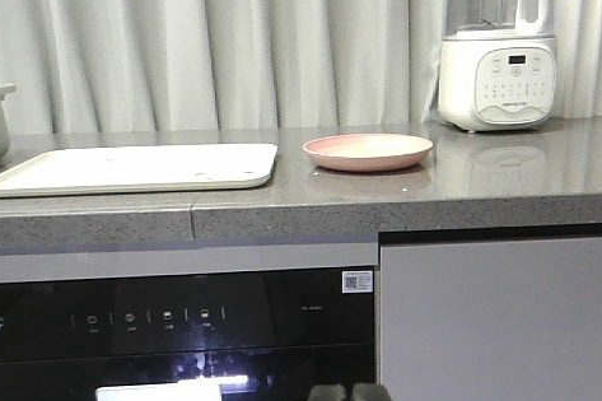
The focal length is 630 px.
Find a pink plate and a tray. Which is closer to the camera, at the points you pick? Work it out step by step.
Pink plate: at (388, 144), depth: about 102.9 cm
Tray: at (213, 176), depth: about 87.7 cm
Depths: 87.7 < 102.9
Closer to the camera: tray
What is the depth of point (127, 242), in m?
0.76
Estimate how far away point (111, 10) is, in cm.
125.6
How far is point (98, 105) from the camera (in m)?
1.34
